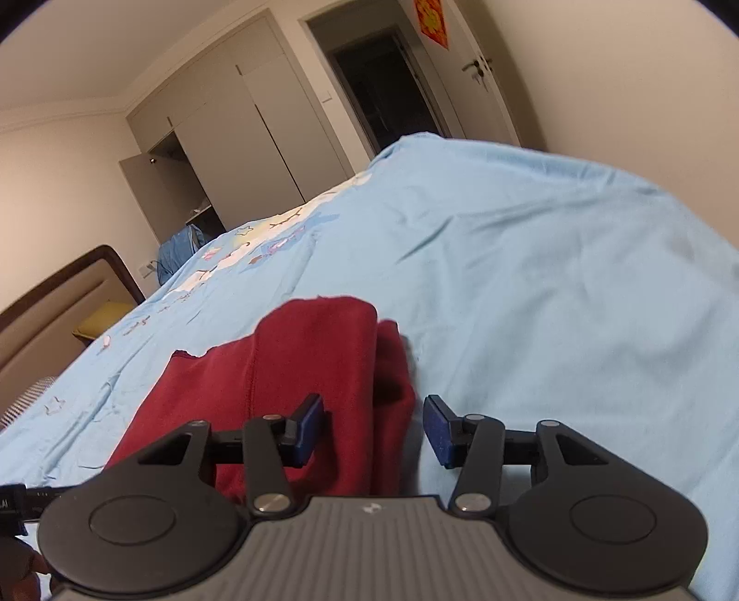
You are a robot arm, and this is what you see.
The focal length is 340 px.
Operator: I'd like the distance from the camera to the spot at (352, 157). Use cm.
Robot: 263.0
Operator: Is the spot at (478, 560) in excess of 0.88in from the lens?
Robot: Yes
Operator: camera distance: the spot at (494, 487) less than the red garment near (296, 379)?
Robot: Yes
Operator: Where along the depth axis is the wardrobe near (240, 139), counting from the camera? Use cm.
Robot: 253.6
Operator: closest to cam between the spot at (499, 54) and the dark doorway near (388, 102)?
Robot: spot at (499, 54)
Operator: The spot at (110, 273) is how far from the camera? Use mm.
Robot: 1870
